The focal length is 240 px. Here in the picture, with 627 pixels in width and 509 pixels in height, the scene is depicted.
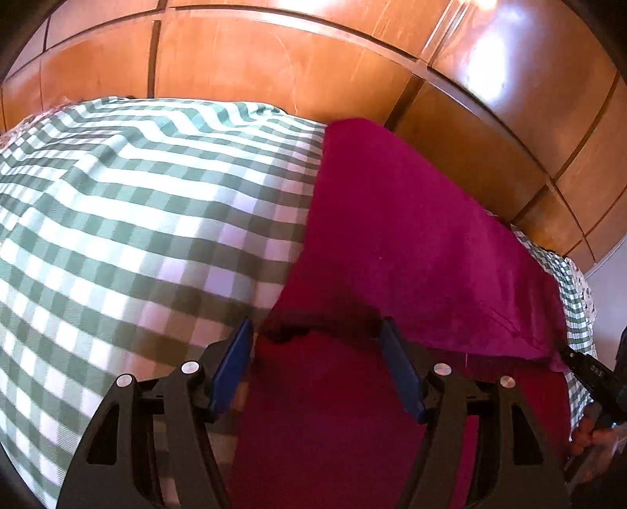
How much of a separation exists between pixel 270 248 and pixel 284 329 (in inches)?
2.06

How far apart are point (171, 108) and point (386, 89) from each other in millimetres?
285

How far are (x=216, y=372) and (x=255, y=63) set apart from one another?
14.09 inches

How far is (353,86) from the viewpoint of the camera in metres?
0.265

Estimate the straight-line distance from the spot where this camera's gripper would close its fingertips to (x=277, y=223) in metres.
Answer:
0.066

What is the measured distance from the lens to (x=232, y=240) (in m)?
0.134

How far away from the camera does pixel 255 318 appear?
121 mm

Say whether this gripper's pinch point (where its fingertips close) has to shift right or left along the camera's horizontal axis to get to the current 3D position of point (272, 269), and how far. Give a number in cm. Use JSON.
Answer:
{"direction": "left", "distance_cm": 2.1}

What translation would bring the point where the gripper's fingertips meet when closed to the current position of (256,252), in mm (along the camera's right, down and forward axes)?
(-31, -40, 5)

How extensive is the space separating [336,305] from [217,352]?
0.057 metres

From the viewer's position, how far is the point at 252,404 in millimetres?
96

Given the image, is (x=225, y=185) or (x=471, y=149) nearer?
(x=225, y=185)

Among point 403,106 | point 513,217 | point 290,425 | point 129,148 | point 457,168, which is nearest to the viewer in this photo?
point 290,425

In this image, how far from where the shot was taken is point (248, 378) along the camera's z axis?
103 mm

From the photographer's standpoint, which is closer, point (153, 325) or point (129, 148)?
point (153, 325)

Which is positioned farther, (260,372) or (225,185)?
(225,185)

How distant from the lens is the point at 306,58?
236 mm

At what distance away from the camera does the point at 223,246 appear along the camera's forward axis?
131 millimetres

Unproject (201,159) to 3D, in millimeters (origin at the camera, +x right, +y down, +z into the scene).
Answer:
(-84, -79, 159)

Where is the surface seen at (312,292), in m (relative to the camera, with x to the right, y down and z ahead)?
(0.001, 0.014, 0.114)

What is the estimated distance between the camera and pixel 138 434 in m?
0.043

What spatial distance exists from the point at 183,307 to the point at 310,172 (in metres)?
0.145

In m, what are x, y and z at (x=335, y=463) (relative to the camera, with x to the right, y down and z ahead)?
(0.011, 0.091, 0.080)

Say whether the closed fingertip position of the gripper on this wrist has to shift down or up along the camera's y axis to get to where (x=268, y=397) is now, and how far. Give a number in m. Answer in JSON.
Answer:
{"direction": "down", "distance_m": 0.027}

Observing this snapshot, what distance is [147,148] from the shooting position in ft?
0.492

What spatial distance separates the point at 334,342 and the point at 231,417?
0.206 feet

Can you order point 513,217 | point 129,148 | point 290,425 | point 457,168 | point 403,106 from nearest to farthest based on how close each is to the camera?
point 290,425 → point 129,148 → point 403,106 → point 457,168 → point 513,217
